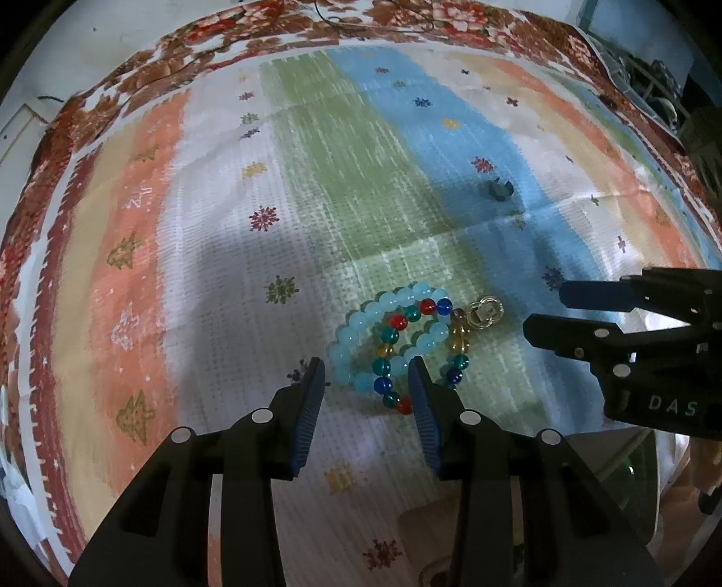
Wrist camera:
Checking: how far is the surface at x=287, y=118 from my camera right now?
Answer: 0.236 meters
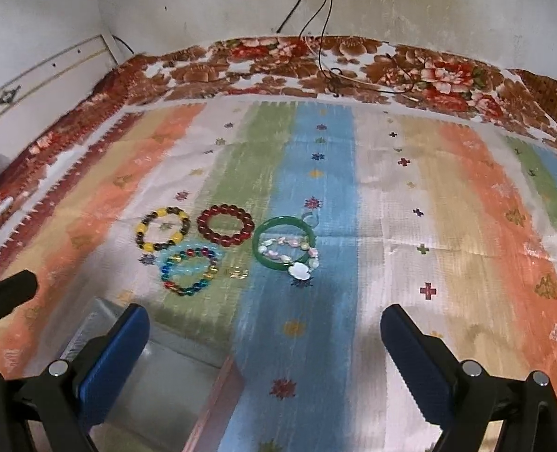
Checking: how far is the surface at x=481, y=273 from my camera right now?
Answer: 0.283 meters
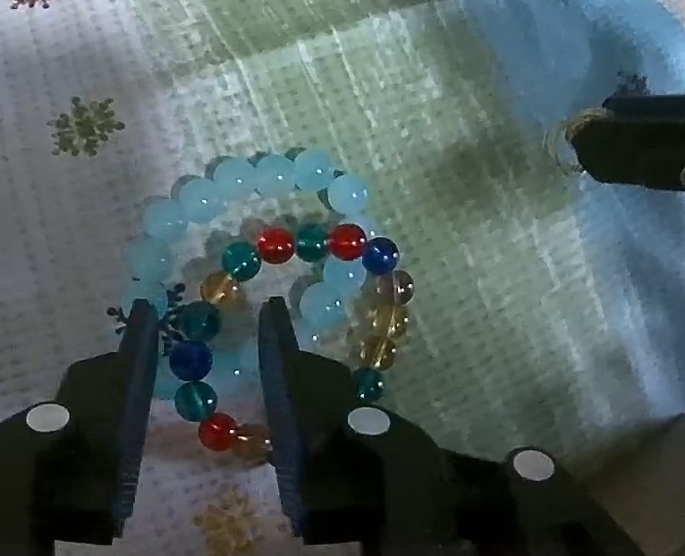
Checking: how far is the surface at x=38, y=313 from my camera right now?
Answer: 0.127 meters
